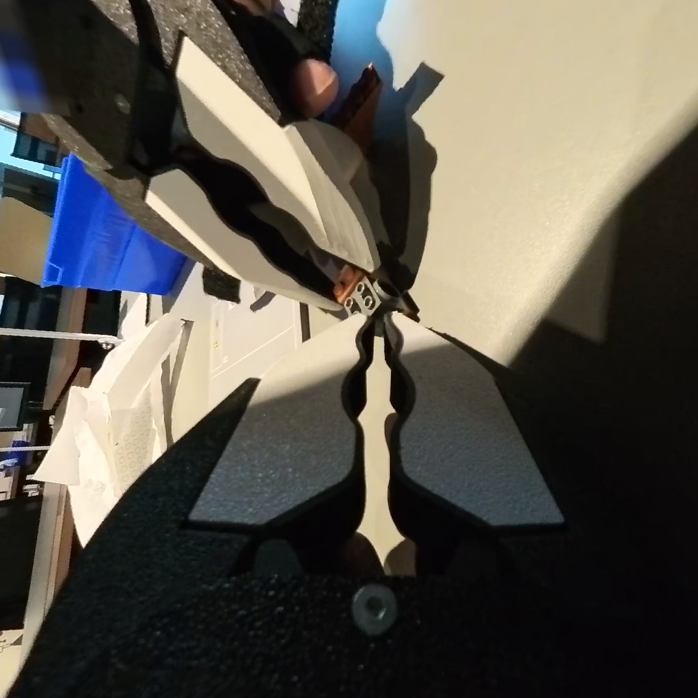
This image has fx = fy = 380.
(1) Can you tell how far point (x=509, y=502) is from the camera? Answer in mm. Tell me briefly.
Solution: Relative to the camera, point (x=509, y=502) sits at a depth of 64 millimeters.
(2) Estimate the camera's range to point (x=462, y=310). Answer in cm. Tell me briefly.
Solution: In this image, the depth of point (x=462, y=310) is roughly 13.4 centimeters.
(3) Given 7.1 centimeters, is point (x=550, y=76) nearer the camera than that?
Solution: No.
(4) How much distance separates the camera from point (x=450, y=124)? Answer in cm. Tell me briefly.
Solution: In this image, the depth of point (x=450, y=124) is roughly 15.1 centimeters.
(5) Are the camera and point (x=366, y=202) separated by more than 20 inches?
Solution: No.
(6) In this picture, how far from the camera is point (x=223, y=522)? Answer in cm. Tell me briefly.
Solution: From the viewpoint of this photo, point (x=223, y=522) is 6.5 centimeters away.
